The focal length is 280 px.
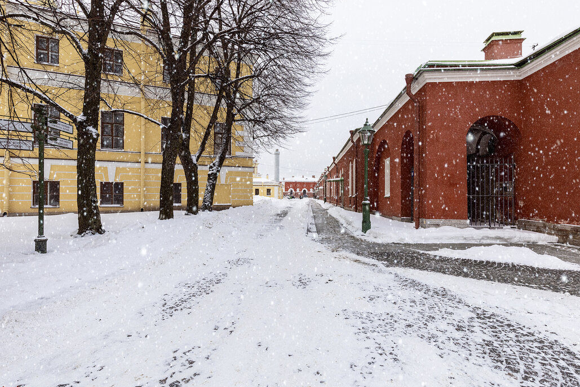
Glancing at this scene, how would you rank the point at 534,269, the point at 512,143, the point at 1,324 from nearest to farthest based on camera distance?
the point at 1,324, the point at 534,269, the point at 512,143

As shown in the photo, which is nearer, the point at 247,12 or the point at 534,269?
the point at 534,269

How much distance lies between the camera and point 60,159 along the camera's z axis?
17416mm

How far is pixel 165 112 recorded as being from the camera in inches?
758

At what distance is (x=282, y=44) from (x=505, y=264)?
28.8 ft

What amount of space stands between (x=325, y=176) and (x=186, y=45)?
157 feet

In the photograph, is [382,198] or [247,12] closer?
[247,12]

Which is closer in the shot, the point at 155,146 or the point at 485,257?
the point at 485,257

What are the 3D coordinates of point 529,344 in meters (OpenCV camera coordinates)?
(2.41, 1.51, 2.76)

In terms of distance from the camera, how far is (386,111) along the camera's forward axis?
1581 cm

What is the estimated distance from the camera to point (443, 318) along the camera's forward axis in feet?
11.1

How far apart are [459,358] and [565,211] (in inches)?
351

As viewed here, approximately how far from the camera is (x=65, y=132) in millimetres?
7093

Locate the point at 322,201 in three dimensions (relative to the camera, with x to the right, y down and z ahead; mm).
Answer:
(6902, 1677, 58324)

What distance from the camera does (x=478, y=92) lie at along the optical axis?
10208 mm

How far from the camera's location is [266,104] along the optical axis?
14196 mm

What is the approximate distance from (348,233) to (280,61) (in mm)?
7421

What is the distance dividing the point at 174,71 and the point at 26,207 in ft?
46.8

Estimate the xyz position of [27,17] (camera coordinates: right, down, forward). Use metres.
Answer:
(-4.43, -2.98, 5.00)

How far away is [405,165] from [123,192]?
17.2 m

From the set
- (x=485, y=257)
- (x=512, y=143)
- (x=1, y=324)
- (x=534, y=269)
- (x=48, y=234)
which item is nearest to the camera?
(x=1, y=324)

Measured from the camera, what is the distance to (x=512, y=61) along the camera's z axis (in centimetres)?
1019

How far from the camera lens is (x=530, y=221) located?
9.66 m
